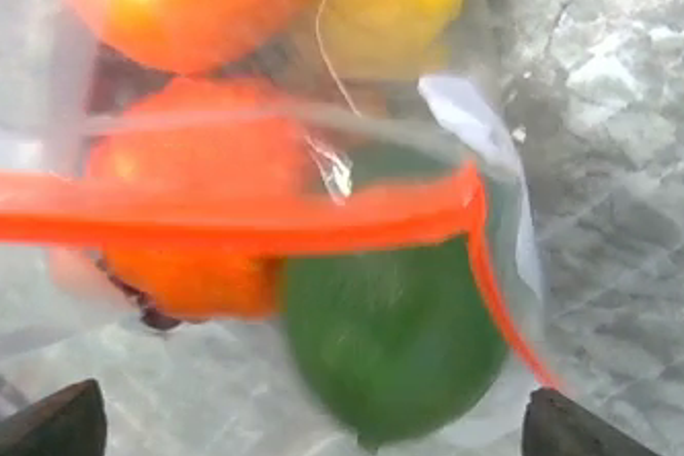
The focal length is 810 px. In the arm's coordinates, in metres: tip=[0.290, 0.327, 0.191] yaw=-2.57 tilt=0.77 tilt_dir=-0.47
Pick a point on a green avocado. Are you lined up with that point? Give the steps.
Green avocado: pixel (399, 350)
Spot straight below the gripper: (420, 330)
Gap right in the picture ~ -0.005 m
Gap up in the picture ~ -0.005 m
Picture right, in the arm's axes = (cos(yaw), sin(yaw)) = (cos(-2.57), sin(-2.57)) = (-0.841, -0.541)
Picture up, in the arm's axes = (-sin(yaw), cos(yaw)) = (0.541, -0.841)
Move = gap right * picture right + gap up * picture up = -0.005 * (-0.841, -0.541) + (-0.005) * (0.541, -0.841) = (0.001, 0.007) m
New position = tip + move = (0.290, 0.327) + (0.001, 0.007) = (0.291, 0.334) m
Distance to move = sqrt(0.001**2 + 0.007**2) = 0.007 m
Lined up (within 0.02 m)? 0.007 < 0.02, so yes
